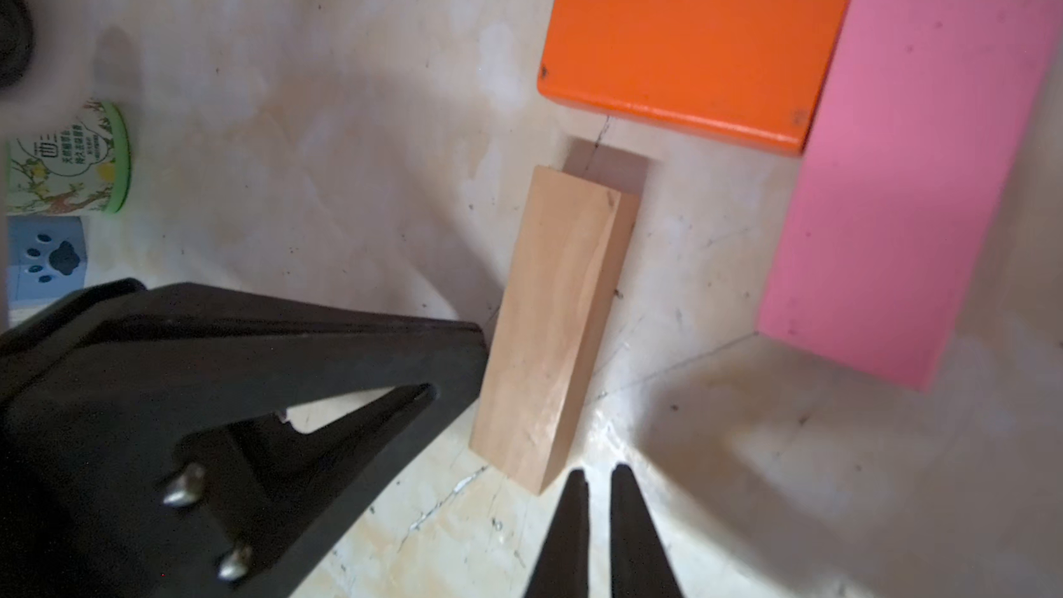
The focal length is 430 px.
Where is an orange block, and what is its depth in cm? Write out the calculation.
Position in the image: (696, 49)
Edge pixels: (554, 5), (827, 65)
Apparent span = √((827 - 554)² + (65 - 5)²) = 280 px
Actual span ≈ 5.8 cm
Distance from the camera = focal length · actual span / apparent span = 430 · 5.8 / 280 = 8.9 cm
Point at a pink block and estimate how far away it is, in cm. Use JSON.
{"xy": [942, 54], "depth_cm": 6.7}
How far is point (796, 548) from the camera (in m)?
0.094
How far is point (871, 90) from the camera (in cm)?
7.2
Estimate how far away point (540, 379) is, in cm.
10.6
